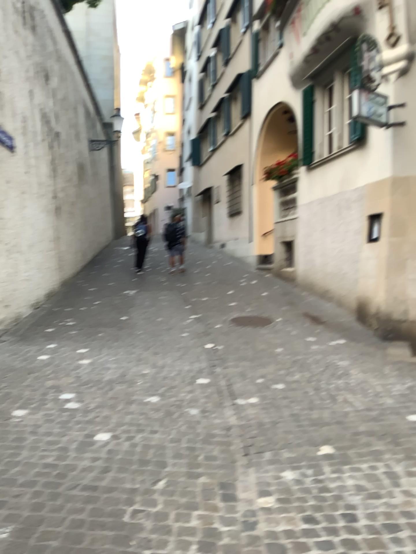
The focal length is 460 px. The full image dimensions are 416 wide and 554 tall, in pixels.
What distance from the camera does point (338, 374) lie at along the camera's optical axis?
15.9ft

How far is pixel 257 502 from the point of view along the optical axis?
8.01 feet

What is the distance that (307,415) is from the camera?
3.70m

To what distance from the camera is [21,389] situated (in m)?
4.00

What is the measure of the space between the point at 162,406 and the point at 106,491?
138 centimetres

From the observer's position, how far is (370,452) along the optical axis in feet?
9.92

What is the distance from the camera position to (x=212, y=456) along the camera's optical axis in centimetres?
296

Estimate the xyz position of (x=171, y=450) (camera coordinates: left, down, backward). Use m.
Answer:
(0.24, 1.18, -3.03)

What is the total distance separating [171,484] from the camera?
259 cm

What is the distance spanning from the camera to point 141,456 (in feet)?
9.53

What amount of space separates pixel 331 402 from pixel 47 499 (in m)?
2.51

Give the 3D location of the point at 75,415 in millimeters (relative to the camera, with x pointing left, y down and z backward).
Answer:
(1006, 1110, -3514)

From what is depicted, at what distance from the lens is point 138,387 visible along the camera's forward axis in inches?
170

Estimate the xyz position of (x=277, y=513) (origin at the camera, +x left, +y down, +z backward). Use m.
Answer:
(-0.36, 1.24, -2.35)
